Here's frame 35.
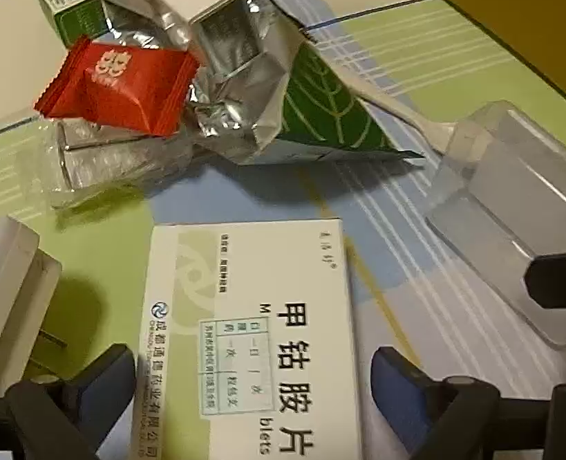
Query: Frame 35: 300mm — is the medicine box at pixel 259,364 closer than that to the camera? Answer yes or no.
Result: Yes.
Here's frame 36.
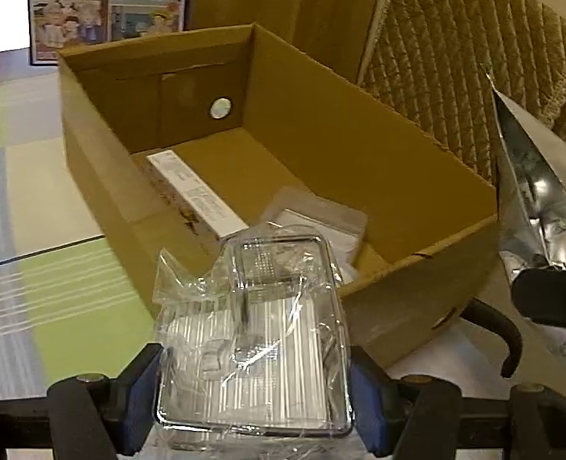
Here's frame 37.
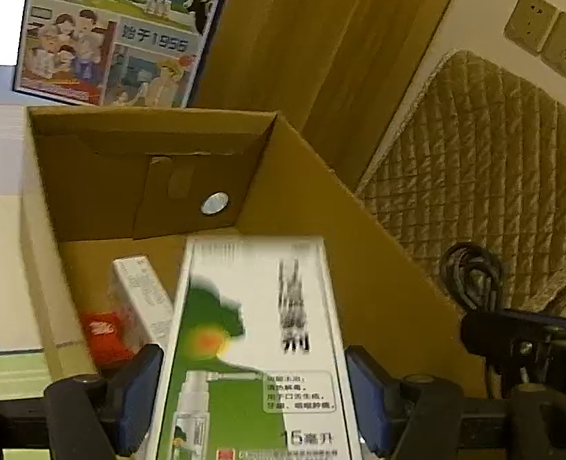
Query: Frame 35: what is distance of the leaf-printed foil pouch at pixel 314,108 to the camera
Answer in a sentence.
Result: The camera sees the leaf-printed foil pouch at pixel 314,108 at a depth of 206mm.
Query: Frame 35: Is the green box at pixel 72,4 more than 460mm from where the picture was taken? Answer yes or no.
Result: No.
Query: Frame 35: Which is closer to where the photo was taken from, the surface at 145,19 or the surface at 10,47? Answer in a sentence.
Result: Between the surface at 145,19 and the surface at 10,47, the one closer to the camera is the surface at 145,19.
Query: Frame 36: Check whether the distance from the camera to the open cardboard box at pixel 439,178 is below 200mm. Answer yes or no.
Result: No.
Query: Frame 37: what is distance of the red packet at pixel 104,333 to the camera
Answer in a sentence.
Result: From where the picture was taken, the red packet at pixel 104,333 is about 315mm away.
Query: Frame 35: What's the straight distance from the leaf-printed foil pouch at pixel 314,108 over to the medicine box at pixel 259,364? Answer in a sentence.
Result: A string stretched from the leaf-printed foil pouch at pixel 314,108 to the medicine box at pixel 259,364 would measure 106mm.
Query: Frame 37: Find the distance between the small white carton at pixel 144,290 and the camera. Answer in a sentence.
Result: Seen from the camera, the small white carton at pixel 144,290 lies at a depth of 345mm.
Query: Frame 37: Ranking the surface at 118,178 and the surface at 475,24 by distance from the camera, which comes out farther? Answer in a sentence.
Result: Looking at the surface at 118,178 and the surface at 475,24, the one further back is the surface at 475,24.
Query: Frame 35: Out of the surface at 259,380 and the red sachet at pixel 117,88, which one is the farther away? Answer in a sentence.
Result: When the surface at 259,380 and the red sachet at pixel 117,88 are compared by camera distance, the farther is the red sachet at pixel 117,88.
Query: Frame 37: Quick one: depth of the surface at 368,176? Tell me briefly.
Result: The camera depth at the surface at 368,176 is 939mm.
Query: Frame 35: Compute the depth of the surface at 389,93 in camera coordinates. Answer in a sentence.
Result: Along the camera's viewing axis, the surface at 389,93 is 263mm out.
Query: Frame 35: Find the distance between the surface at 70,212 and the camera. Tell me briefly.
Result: The camera depth at the surface at 70,212 is 224mm.
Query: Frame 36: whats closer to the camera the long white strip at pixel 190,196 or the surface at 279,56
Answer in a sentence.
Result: Of the surface at 279,56 and the long white strip at pixel 190,196, the one nearer the lens is the long white strip at pixel 190,196.
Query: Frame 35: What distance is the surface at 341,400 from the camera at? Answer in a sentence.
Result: The surface at 341,400 has a depth from the camera of 145mm.
